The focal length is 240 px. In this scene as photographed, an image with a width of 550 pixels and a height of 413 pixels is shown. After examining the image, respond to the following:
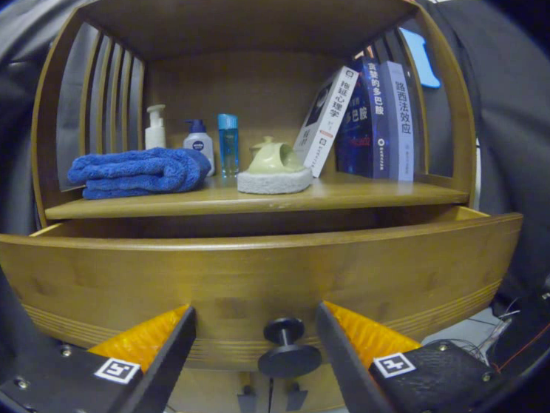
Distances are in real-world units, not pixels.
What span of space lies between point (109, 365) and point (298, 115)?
0.600 metres

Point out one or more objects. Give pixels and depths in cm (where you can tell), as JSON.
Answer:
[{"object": "round knob", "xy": [288, 350]}, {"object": "wooden drawer", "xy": [250, 278], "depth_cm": 13.3}]

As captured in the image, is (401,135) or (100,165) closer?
(100,165)

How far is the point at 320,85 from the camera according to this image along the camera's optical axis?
53.7 cm

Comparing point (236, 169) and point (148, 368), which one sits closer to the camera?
point (148, 368)

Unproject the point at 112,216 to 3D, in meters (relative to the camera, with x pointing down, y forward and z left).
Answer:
(0.010, 0.204, 0.162)

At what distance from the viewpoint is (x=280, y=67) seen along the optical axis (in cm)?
51.6

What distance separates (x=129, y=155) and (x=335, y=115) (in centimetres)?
33.1

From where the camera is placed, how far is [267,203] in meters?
0.222

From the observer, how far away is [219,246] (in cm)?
13.0

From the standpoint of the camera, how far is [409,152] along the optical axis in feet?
1.207

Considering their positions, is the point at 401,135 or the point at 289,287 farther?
the point at 401,135

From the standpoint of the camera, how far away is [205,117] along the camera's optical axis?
0.520m

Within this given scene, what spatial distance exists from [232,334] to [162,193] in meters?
0.206

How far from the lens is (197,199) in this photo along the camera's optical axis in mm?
225

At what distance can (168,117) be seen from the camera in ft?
1.663

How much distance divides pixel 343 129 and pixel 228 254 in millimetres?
469

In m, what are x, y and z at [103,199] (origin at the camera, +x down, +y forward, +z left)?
(-0.013, 0.246, 0.210)
